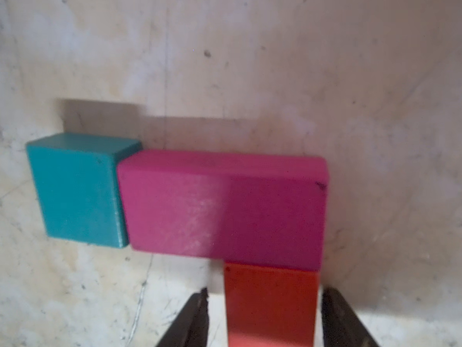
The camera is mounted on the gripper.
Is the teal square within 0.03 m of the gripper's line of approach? No.
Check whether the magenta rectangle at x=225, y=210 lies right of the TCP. No.
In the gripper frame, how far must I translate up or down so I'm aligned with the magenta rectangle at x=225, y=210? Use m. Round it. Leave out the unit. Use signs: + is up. 0.04
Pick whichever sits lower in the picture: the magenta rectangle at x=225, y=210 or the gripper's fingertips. The gripper's fingertips.
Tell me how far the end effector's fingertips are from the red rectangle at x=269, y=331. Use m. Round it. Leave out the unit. 0.01
